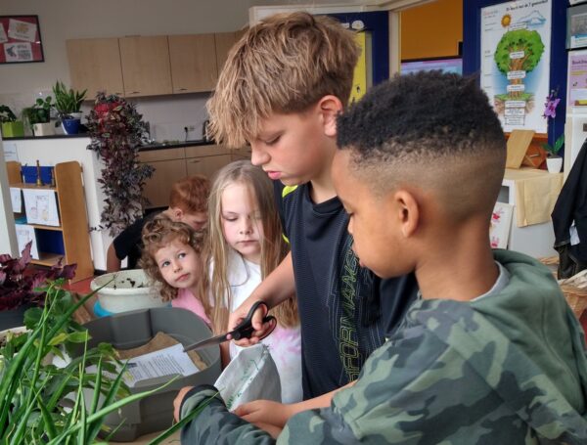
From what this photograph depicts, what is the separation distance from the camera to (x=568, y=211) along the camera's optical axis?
9.86 feet

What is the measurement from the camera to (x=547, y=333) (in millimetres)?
574

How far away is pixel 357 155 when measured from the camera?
0.62 m

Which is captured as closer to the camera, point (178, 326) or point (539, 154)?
point (178, 326)

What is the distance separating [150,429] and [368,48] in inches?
161

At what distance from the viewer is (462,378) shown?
531 mm

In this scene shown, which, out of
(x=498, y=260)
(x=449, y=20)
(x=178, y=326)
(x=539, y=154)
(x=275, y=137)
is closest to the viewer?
(x=498, y=260)

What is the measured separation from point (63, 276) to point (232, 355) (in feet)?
1.41

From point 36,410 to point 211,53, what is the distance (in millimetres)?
6968

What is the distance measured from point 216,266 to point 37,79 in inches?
236

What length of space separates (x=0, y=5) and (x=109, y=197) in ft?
11.4

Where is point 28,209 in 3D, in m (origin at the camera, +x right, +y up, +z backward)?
(-2.09, 0.10, -4.46)

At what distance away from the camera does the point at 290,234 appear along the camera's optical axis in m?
1.19

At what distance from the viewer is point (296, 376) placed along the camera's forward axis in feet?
4.66

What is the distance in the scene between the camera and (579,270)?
9.89 feet

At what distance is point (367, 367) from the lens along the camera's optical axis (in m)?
0.59

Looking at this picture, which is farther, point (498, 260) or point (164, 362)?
point (164, 362)

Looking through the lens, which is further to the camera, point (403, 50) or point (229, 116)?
point (403, 50)

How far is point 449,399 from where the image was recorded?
1.76 ft

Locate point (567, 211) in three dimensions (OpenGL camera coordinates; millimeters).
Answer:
(1460, 57, -3008)

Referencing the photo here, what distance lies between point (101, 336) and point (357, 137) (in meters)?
0.78

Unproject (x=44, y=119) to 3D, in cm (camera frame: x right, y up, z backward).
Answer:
(-228, 94, -518)

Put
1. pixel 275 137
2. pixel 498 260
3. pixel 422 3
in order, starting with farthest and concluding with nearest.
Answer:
pixel 422 3
pixel 275 137
pixel 498 260
